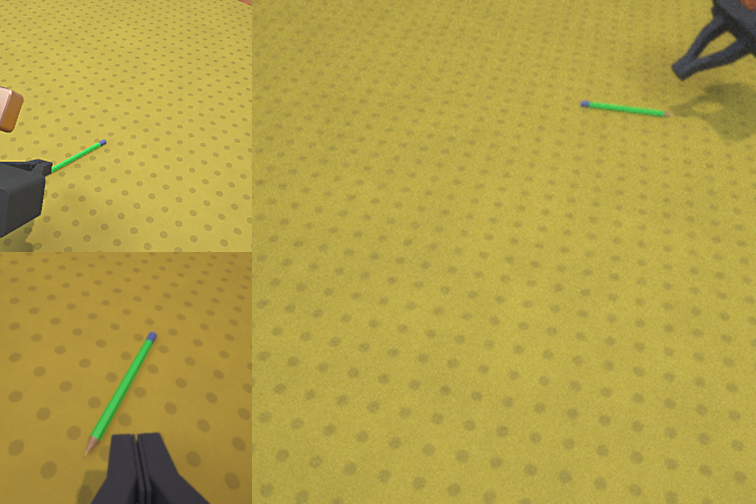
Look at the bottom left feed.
remaining stroke from fingertips to the pencil ... 6 centimetres
